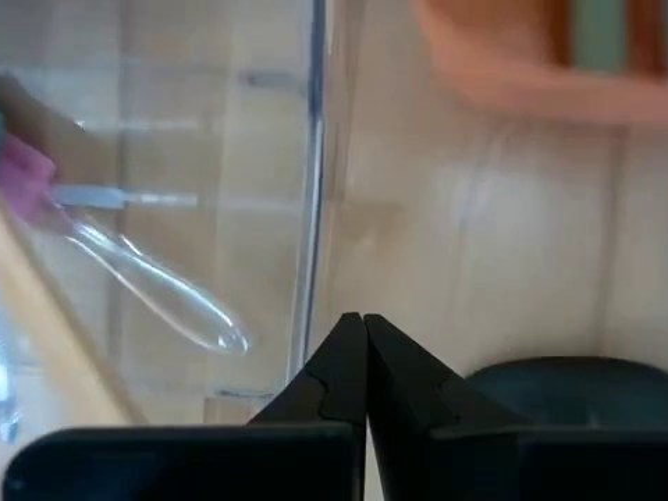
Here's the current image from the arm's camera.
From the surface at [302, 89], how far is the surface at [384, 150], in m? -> ~0.044 metres
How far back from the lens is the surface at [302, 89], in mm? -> Close to 192 millimetres.
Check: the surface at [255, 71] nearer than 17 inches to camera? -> Yep.
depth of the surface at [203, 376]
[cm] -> It's 20.4 centimetres away.
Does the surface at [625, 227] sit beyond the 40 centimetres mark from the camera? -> Nope.
